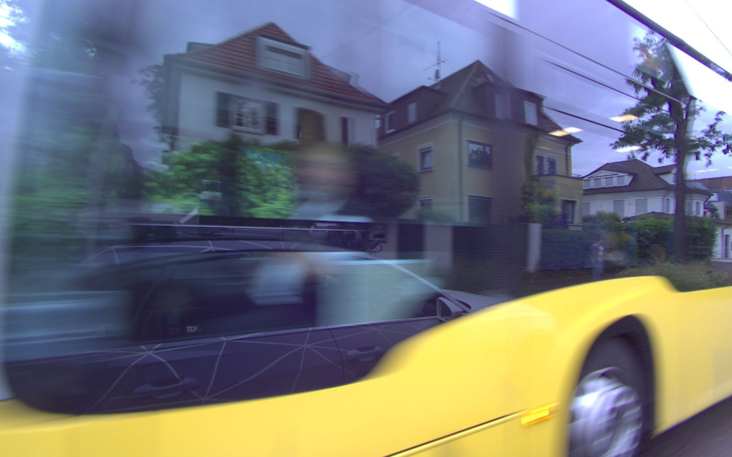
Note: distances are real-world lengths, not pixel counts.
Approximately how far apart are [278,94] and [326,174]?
1.83 feet

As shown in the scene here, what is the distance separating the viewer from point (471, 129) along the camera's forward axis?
155cm

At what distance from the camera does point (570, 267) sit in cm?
219

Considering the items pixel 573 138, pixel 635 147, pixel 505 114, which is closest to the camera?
pixel 505 114

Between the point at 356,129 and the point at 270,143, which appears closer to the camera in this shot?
the point at 270,143

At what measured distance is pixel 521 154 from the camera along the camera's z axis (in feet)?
5.03

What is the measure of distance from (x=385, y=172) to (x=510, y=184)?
20.9 inches

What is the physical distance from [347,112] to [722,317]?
3.29m

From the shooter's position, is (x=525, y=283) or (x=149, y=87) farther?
(x=525, y=283)

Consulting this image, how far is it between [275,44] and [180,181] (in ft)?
1.48

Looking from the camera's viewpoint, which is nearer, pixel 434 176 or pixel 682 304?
pixel 434 176

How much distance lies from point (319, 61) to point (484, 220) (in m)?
0.82

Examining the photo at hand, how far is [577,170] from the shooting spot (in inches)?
220

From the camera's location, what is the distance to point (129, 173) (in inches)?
116

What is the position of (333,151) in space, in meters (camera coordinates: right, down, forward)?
(-0.13, -0.30, 1.54)

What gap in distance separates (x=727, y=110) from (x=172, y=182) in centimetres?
403

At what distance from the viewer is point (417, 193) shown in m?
1.78

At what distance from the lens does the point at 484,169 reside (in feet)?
5.28

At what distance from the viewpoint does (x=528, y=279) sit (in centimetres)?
233

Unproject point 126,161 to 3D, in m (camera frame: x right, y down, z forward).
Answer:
(-1.85, -0.50, 2.95)

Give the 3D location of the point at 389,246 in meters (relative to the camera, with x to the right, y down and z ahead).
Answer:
(0.08, 0.06, 1.30)

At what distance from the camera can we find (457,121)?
62.8 inches

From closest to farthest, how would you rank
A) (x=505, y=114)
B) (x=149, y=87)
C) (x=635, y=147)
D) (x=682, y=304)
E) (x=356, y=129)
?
(x=149, y=87) < (x=356, y=129) < (x=505, y=114) < (x=682, y=304) < (x=635, y=147)
